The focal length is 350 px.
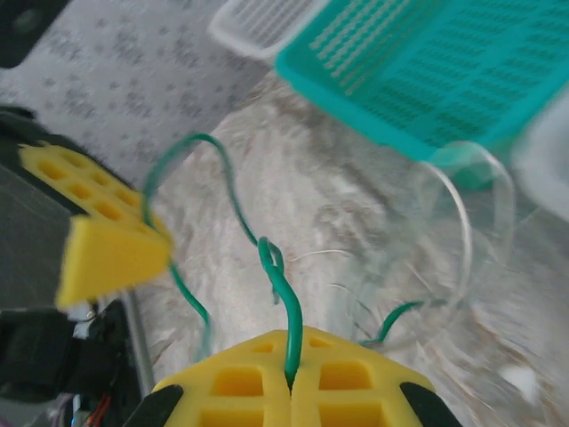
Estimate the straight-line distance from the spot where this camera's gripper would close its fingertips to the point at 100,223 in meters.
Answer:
0.074

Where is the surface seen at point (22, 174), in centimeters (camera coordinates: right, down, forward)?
(-8.2, -1.2, 10.8)

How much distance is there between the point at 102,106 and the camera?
55.1cm

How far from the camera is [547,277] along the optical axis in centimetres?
23.7

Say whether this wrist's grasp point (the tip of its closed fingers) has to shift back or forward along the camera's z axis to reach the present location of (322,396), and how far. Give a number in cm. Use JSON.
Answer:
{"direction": "back", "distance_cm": 3.4}

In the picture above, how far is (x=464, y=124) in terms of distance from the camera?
0.323 metres

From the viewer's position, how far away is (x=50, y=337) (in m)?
0.358

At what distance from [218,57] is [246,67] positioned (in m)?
0.055

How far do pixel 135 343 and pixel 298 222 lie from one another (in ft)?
0.858

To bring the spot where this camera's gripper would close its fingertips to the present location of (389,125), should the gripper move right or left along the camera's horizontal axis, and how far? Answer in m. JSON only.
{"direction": "right", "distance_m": 0.071}

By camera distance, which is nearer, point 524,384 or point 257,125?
point 524,384

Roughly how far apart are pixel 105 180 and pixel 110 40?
0.473 m

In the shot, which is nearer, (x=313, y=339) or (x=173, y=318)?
(x=313, y=339)

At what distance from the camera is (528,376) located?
0.219m

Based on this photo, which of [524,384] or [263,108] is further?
[263,108]

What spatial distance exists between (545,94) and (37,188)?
0.240m

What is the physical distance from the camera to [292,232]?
1.262ft

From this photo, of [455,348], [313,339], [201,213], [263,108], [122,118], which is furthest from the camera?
[122,118]

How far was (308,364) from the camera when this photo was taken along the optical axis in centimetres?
7.1

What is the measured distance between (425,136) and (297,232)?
16.3cm

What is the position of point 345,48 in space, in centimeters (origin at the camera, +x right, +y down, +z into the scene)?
(6.7, -18.5, 38.6)

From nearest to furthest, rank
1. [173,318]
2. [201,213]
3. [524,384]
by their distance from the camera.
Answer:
[524,384] < [173,318] < [201,213]

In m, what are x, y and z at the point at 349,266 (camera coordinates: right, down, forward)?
(0.060, 0.049, 0.326)

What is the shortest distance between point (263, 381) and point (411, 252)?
10.17 inches

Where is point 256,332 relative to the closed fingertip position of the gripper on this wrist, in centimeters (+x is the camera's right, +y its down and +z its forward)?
(-3.1, 8.4, 25.7)

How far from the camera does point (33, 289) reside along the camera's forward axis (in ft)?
0.377

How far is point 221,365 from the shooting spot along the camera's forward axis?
0.072 m
